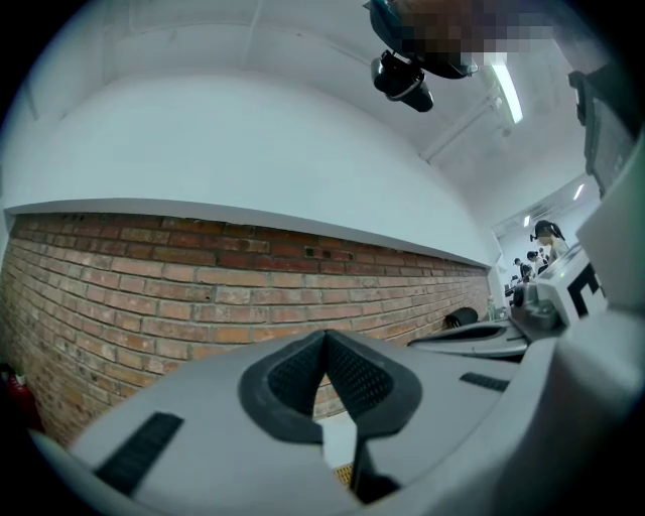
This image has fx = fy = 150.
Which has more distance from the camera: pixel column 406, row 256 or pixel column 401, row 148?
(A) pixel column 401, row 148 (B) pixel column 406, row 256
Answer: (A) pixel column 401, row 148
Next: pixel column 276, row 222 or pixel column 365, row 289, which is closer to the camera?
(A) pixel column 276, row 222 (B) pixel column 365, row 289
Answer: (A) pixel column 276, row 222
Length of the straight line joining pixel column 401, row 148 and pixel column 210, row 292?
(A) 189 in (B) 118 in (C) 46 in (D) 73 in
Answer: (D) 73 in
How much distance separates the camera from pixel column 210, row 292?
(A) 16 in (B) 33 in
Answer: (A) 16 in
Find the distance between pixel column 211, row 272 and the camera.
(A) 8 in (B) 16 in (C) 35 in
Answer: (B) 16 in
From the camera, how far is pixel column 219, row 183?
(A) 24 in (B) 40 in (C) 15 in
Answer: (C) 15 in
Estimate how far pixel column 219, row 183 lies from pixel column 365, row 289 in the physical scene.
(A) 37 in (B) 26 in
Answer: (B) 26 in
